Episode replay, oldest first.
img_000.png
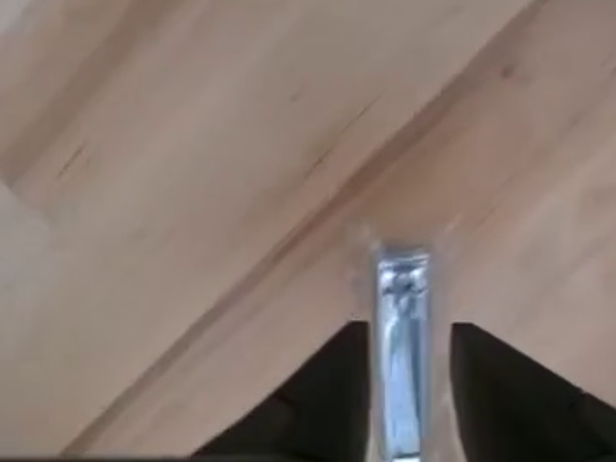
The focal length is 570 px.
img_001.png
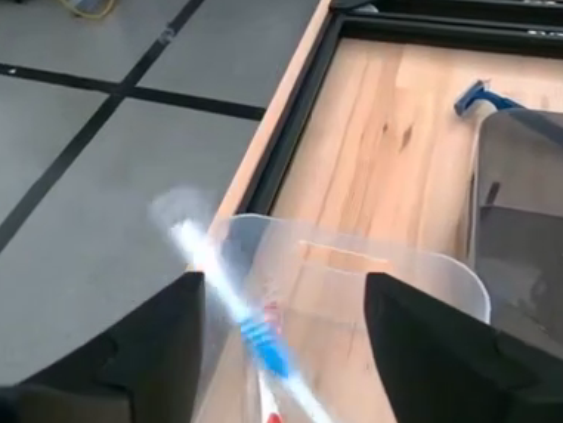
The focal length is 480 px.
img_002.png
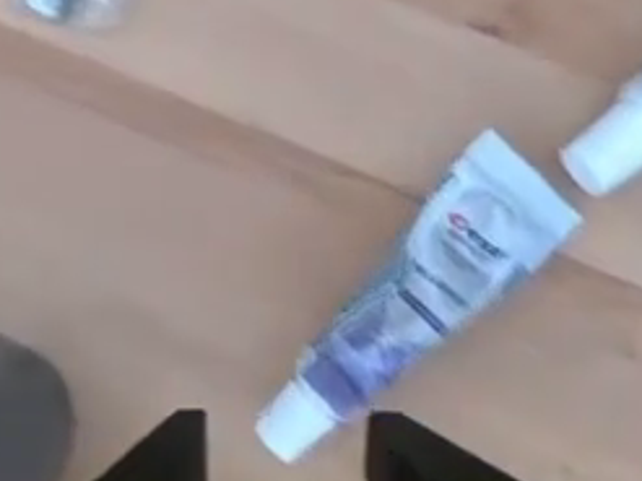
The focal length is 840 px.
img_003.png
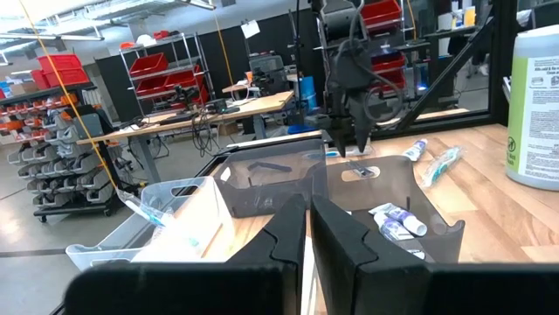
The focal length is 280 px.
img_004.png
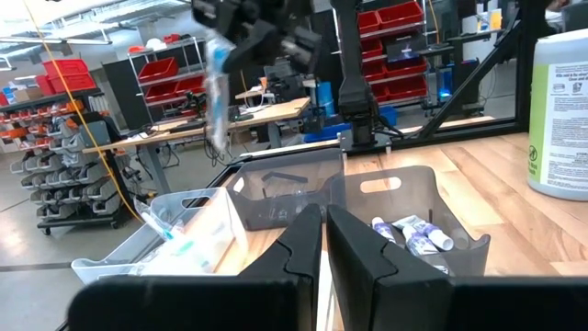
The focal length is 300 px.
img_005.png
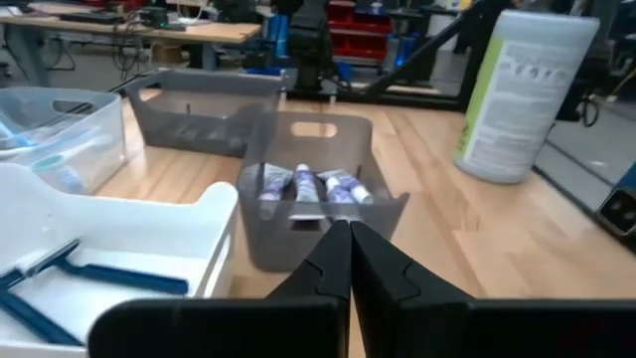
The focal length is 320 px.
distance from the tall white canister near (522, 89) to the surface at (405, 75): 13.2 inches
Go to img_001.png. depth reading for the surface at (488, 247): 12.8 inches
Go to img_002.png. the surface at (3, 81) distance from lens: 9.7 inches
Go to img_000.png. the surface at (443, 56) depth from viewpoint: 6.2 inches
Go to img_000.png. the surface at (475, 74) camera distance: 6.3 inches
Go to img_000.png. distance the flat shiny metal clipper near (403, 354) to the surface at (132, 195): 3.6 inches
